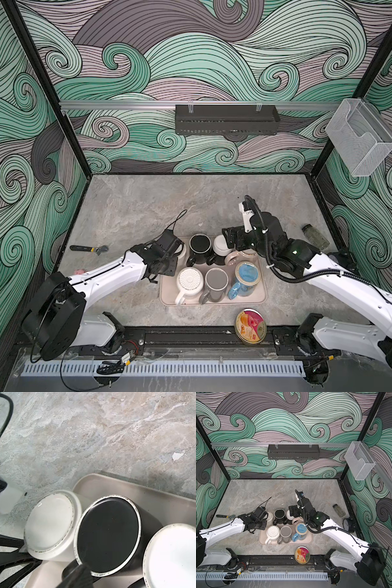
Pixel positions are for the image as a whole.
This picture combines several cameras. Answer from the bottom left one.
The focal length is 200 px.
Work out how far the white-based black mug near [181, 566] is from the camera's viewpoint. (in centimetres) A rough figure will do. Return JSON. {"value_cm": 18}
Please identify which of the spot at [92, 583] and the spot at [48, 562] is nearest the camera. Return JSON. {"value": "spot at [92, 583]"}
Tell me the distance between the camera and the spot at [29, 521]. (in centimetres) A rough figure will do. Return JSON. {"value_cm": 33}
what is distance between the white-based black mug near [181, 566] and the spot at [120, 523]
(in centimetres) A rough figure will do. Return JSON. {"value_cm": 8}
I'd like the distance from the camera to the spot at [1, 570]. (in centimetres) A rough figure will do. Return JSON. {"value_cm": 29}
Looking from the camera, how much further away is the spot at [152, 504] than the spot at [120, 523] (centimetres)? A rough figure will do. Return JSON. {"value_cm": 9}
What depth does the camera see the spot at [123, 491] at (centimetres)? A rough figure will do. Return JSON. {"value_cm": 36}
